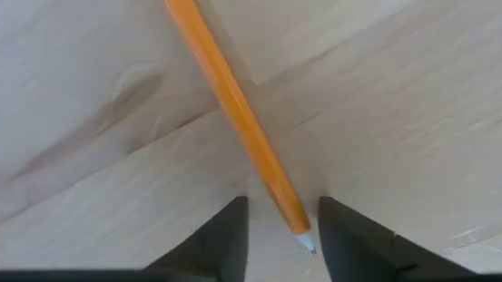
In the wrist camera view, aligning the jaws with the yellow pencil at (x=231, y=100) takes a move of 0.6 inches left and 1.7 inches up.
